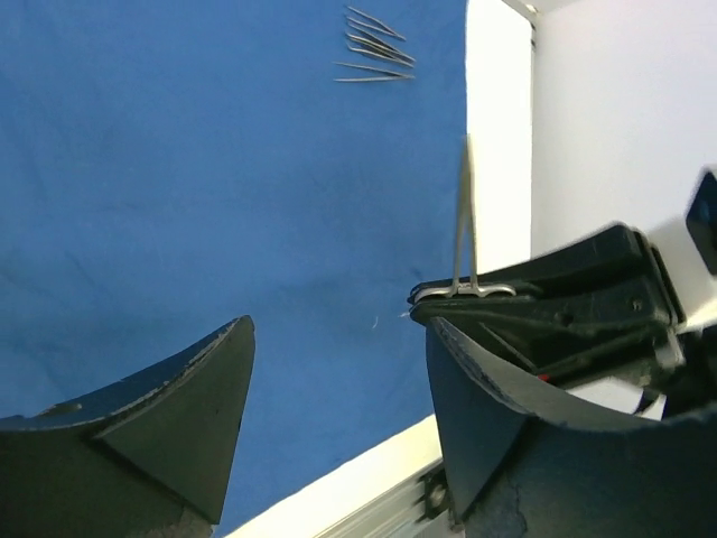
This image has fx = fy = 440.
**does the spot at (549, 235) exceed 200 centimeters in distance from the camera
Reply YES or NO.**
NO

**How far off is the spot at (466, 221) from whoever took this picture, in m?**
0.621 meters

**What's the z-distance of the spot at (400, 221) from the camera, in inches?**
21.3 inches

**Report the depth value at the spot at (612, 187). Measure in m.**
0.774 meters

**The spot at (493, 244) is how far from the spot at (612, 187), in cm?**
26.1 centimeters

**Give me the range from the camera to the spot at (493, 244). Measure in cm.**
71.5 centimeters

